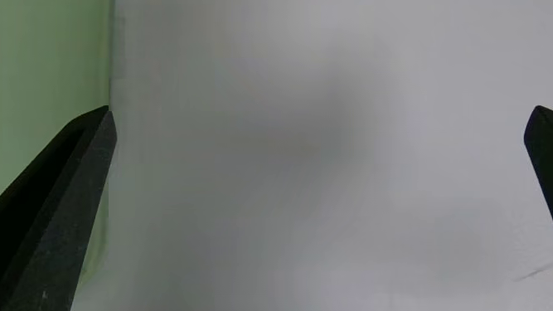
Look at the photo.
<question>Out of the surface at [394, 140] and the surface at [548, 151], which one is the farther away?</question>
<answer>surface at [394, 140]</answer>
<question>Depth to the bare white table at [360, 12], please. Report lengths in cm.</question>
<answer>25.8</answer>
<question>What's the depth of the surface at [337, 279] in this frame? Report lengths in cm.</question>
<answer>24.8</answer>
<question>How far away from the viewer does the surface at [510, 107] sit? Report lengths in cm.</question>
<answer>25.0</answer>
